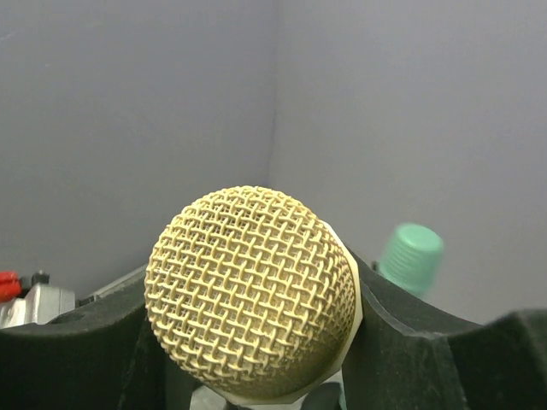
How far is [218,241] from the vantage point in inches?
3.07

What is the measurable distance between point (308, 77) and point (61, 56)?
1.417 feet

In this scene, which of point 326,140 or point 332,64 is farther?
point 326,140

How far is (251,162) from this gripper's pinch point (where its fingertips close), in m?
0.75

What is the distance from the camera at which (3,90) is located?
0.47 meters

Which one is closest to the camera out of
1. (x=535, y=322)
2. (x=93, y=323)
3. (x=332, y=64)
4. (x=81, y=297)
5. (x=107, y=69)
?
(x=535, y=322)

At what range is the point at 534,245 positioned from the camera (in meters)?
0.53

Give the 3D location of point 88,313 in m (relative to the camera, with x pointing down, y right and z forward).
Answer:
(0.024, -0.040, 0.082)

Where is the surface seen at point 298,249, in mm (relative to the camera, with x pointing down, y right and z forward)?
(9, 5, 78)

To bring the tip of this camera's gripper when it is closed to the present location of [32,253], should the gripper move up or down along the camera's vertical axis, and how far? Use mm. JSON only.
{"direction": "down", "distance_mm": 61}

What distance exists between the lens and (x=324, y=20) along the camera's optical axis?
653 millimetres

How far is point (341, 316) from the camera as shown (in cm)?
8.1

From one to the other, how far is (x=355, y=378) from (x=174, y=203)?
2.358 ft

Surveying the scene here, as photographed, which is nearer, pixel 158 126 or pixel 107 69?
pixel 107 69

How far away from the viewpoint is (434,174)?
611 millimetres

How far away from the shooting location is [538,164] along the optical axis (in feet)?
1.59

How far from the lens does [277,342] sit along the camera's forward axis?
7.1 cm

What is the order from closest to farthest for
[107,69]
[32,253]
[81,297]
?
[107,69], [32,253], [81,297]

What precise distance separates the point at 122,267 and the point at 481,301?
0.69m

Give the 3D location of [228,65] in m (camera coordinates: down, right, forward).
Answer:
(-0.259, -0.083, 0.687)

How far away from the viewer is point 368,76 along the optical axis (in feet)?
2.07

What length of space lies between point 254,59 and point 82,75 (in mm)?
323

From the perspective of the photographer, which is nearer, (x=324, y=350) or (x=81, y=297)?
(x=324, y=350)

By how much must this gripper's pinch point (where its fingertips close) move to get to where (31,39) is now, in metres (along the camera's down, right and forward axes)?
(-0.222, -0.298, 0.312)

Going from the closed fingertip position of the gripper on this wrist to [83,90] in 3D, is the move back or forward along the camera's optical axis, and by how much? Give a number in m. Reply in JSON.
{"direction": "forward", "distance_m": 0.386}

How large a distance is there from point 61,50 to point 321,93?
17.46 inches

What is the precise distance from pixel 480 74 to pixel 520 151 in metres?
0.12
